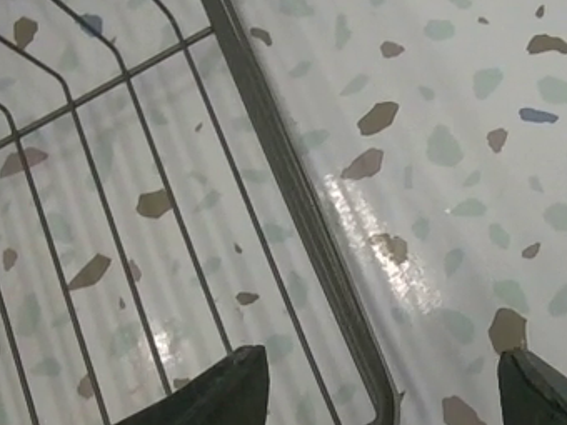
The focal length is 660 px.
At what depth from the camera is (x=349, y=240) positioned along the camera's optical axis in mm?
287

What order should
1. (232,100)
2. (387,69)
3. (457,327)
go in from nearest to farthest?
(457,327) < (387,69) < (232,100)

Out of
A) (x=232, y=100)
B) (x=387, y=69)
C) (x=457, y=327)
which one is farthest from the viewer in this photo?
(x=232, y=100)

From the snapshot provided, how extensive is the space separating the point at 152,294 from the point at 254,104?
10.1 cm

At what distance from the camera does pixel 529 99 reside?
279 mm

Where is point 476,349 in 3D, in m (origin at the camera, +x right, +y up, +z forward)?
(0.078, -0.055, 0.254)

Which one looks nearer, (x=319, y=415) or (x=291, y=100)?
(x=319, y=415)

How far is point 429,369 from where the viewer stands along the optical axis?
0.258m

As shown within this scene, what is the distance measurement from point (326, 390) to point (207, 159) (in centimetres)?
12.4

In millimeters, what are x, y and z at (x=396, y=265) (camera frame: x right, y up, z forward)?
(48, -23, 276)

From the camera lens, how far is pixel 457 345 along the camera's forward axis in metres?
0.258

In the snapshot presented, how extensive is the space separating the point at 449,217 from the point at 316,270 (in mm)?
62

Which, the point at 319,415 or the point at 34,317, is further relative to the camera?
the point at 34,317

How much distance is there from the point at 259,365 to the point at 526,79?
0.201 m

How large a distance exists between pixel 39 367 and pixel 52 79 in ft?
0.486

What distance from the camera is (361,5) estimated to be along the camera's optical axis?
32.0 centimetres

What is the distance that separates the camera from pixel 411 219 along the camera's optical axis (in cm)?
28.0

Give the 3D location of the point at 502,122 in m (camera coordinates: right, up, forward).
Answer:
(0.095, 0.039, 0.280)

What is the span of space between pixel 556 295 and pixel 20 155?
269 mm

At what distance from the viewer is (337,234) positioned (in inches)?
11.39

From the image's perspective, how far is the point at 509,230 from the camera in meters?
0.265

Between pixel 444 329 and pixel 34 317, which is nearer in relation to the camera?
pixel 444 329

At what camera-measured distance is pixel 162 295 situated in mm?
309
